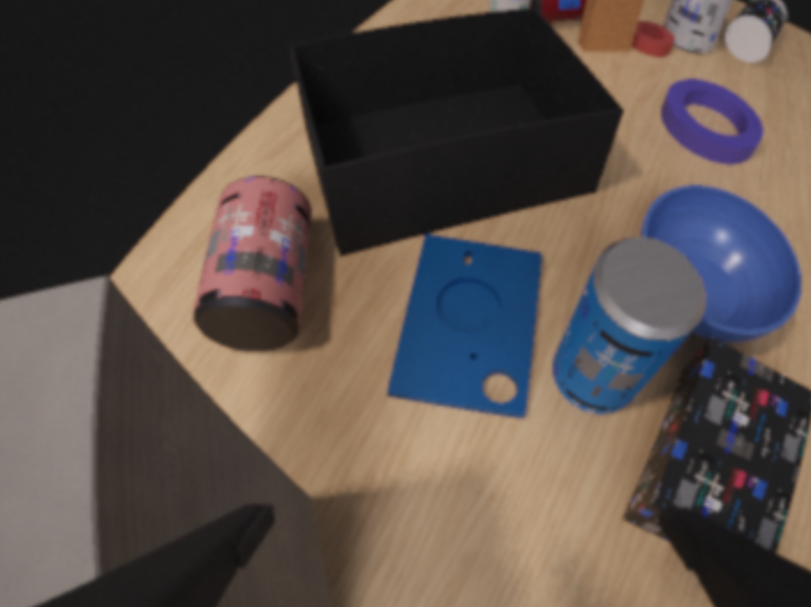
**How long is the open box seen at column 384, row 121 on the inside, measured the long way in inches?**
8.9

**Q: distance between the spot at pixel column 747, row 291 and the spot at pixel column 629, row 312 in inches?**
8.3

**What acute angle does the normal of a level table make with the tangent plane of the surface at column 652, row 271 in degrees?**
90

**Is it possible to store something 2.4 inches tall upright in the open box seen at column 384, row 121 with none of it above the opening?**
Yes.

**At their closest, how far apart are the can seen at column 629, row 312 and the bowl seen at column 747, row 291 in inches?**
0.9

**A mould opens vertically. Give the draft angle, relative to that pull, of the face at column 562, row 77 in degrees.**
0

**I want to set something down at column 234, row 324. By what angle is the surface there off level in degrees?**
90

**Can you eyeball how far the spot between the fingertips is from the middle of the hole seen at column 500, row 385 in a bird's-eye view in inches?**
5.2

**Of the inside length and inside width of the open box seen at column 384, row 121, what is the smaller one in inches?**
6.2

